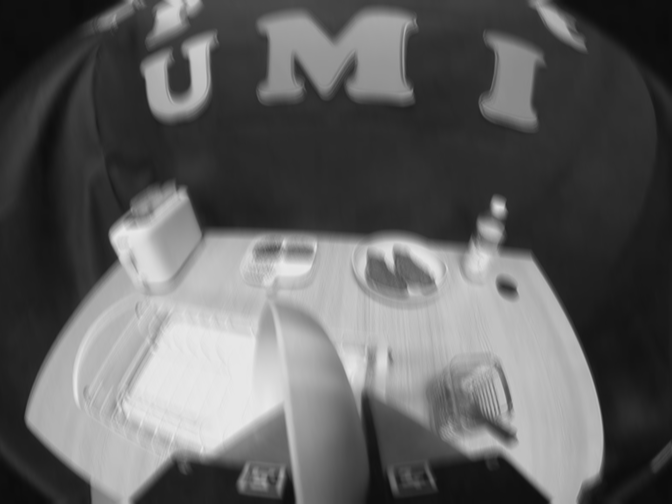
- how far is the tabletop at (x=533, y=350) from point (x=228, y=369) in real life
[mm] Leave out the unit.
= 497
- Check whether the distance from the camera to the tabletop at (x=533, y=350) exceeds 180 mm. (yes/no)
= Yes
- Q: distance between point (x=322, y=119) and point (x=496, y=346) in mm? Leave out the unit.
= 602
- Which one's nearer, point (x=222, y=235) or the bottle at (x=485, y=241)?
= bottle at (x=485, y=241)
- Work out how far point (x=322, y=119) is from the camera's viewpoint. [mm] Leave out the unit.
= 541
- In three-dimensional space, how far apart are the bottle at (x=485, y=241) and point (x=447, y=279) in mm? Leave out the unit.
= 117
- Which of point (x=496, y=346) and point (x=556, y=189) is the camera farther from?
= point (x=556, y=189)
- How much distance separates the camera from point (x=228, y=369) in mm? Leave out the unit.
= 342
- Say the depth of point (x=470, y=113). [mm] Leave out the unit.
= 466
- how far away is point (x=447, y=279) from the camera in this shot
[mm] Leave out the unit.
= 519
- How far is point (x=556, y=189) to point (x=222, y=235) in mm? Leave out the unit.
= 852
